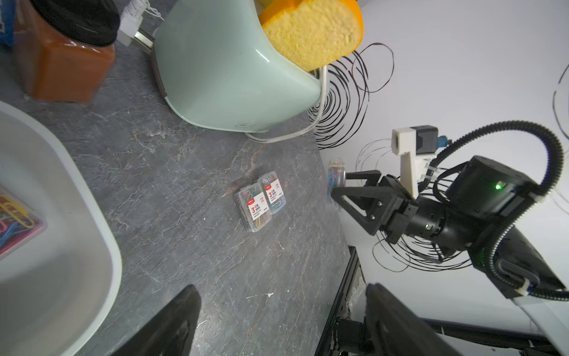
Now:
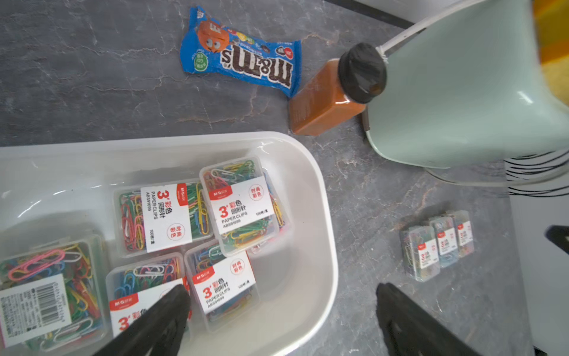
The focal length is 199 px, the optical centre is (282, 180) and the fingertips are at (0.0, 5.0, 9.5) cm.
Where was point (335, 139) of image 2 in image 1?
[126, 108]
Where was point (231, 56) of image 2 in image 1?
out of view
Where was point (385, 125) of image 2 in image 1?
[182, 87]
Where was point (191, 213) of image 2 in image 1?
out of view
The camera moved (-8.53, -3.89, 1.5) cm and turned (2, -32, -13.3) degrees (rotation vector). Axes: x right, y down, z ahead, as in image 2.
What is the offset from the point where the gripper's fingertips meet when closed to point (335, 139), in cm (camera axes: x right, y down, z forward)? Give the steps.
Same point in image 1: (126, 108)
Lens distortion: small
Without the rotation = (126, 108) rotated by (-2, 32, 13.3) degrees = (275, 113)
Shift in x = 275 − 335 = -60 px
Pixels from centre = 275 − 282 = -7 px
Depth = (focal length × move right − pixels from centre × move ahead) / shift = (199 × (-8.53) − (-7) × 1.5) / (-60) = (-1697.47 − (-10.5)) / (-60) = -1686.97 / (-60) = 28.1 cm
Right of the camera ≈ 7.6 cm
Down from the camera ≈ -5.4 cm
From the fingertips = (right, down, depth) − fingertips = (7.6, -5.4, 28.1) − (0.0, 5.0, 9.5) = (7.6, -10.4, 18.6) cm
Would closing now pinch that exact spot? no
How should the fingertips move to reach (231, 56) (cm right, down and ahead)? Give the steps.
Same point in image 1: out of view, so can't triangulate
Estimated depth ≈ 20.3 cm
Right of the camera ≈ -5.2 cm
Down from the camera ≈ -11.9 cm
From the fingertips = (right, down, depth) − fingertips = (-5.2, -11.9, 20.3) − (0.0, 5.0, 9.5) = (-5.2, -16.9, 10.8) cm
Would closing now pinch that exact spot? no
